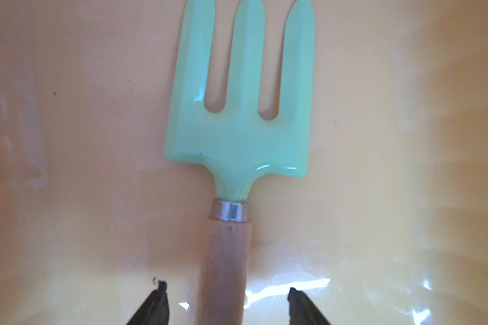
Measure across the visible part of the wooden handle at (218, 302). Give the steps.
Actual size: about 2.0 cm
Edges: (198, 300), (243, 305)
Apparent size = sqrt((243 - 198)^2 + (305 - 300)^2) = 45 px
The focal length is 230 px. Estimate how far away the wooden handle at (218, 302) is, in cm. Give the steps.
Distance = focal length * actual size / apparent size = 230 * 2.0 / 45 = 10.2 cm
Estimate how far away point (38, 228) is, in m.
0.127
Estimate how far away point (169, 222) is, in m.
0.126
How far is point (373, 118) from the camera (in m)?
0.120
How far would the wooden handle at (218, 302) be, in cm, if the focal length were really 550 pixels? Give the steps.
Distance = focal length * actual size / apparent size = 550 * 2.0 / 45 = 24.4 cm
